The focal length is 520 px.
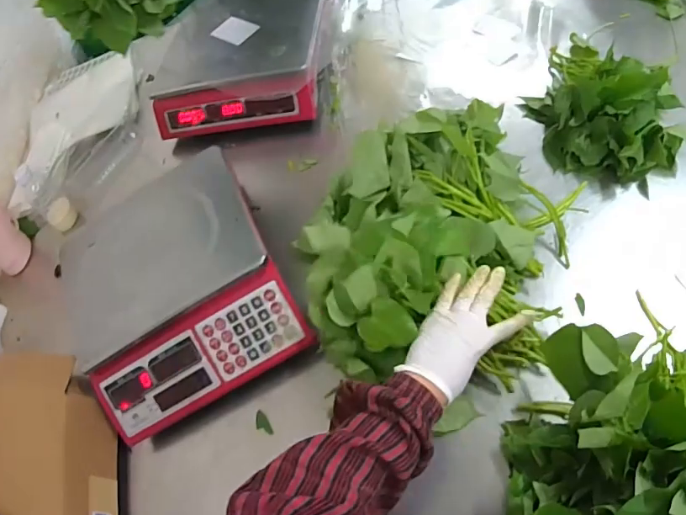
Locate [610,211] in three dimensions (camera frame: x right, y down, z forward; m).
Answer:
(0.375, -0.064, 0.658)

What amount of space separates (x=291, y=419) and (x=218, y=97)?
1.697ft

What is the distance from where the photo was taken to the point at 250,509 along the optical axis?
342mm

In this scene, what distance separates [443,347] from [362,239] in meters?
0.15

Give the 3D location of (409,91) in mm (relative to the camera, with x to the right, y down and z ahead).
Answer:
(107, -280, 838)

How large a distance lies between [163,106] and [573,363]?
0.76 meters

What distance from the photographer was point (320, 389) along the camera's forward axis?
0.63 meters

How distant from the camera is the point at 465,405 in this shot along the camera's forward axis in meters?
0.58

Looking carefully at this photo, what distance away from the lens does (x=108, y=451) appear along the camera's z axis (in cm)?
62.8

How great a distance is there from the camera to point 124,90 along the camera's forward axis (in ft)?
3.39

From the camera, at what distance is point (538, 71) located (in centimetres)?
80.2

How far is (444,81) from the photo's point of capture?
837mm

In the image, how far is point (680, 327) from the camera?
0.55 m

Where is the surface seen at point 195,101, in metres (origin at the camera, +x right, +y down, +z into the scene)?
(-0.260, -0.256, 0.828)

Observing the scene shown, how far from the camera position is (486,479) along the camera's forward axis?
1.758 ft

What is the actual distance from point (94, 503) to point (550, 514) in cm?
56.2
